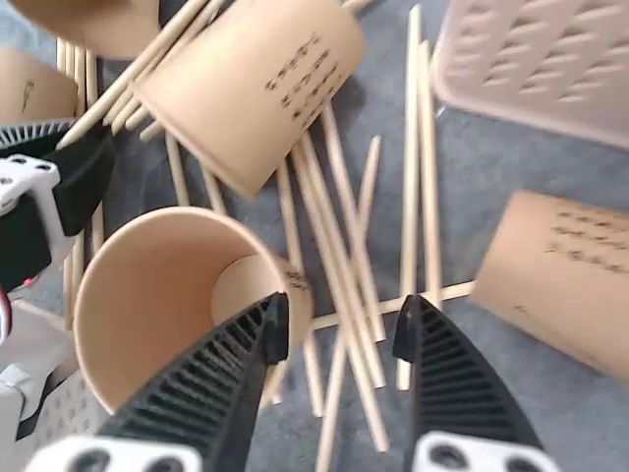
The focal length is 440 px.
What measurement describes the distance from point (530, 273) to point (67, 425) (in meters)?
0.237

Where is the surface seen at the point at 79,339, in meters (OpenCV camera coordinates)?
(-0.080, 0.034, 0.145)

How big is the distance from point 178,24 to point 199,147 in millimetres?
112

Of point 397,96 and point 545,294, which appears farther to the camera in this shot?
point 397,96

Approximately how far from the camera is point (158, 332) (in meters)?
0.186

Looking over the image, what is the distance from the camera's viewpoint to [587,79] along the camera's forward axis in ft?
0.563

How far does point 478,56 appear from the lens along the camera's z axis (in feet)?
0.594

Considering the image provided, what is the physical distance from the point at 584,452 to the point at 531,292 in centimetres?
10.1

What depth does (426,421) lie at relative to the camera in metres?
0.084

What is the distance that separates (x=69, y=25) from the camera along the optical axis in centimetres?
25.1

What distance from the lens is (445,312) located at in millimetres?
222

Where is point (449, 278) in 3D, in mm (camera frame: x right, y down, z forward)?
(63, 21, 223)

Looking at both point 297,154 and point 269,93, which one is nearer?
point 269,93

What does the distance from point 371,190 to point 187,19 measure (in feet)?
0.458

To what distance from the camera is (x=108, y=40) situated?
260 mm

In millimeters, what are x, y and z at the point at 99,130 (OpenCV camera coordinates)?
(-107, -51, 212)

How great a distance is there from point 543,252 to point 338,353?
4.16 inches

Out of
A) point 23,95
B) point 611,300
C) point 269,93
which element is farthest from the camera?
point 23,95

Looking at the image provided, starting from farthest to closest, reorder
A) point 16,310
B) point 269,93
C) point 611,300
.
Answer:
point 16,310 > point 269,93 > point 611,300

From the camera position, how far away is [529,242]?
0.545 feet

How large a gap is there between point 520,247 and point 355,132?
109 millimetres

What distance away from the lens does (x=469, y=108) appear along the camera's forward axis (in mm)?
228

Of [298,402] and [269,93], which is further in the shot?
[298,402]
